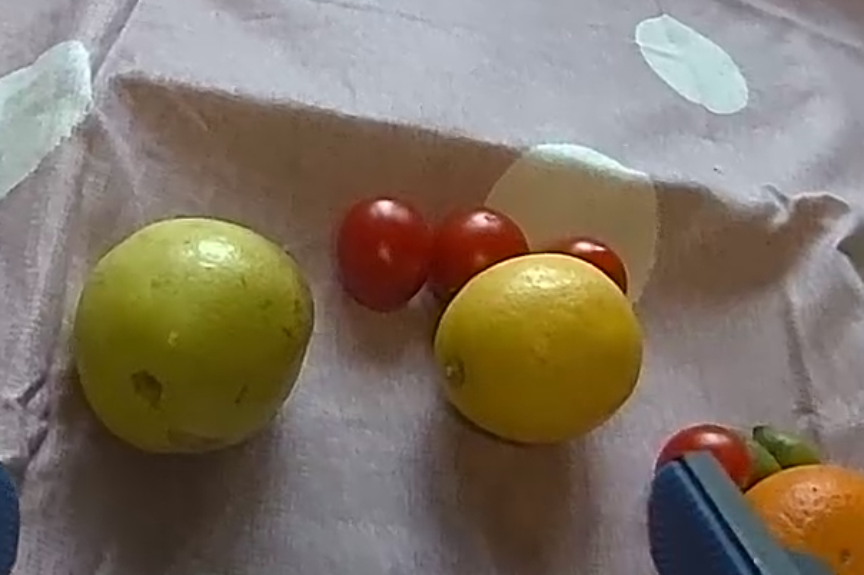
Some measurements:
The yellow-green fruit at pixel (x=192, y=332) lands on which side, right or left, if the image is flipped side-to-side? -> right
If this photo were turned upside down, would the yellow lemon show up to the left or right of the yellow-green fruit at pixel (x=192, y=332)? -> left
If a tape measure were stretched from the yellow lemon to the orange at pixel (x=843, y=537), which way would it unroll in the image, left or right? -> right
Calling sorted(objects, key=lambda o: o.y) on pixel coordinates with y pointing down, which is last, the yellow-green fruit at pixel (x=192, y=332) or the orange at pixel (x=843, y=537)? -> the orange
